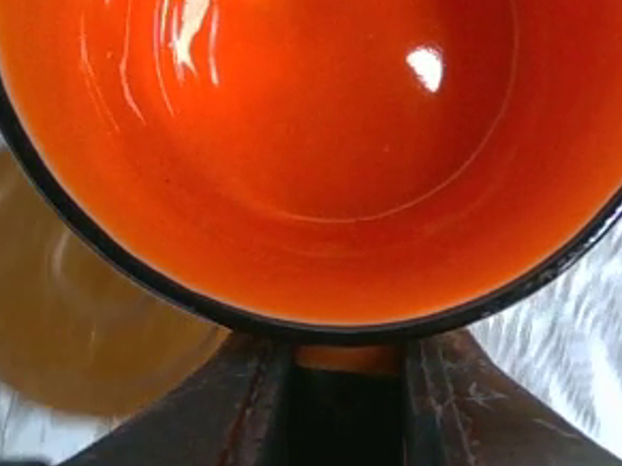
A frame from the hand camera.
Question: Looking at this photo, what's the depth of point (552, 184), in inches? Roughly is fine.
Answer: 5 in.

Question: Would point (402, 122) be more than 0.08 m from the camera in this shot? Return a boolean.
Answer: True

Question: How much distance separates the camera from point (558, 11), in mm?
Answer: 134 mm from the camera.

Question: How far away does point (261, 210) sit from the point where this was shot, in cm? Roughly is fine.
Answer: Around 15 cm.

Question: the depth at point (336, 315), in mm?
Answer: 110 mm.

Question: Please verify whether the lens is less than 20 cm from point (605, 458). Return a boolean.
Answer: True

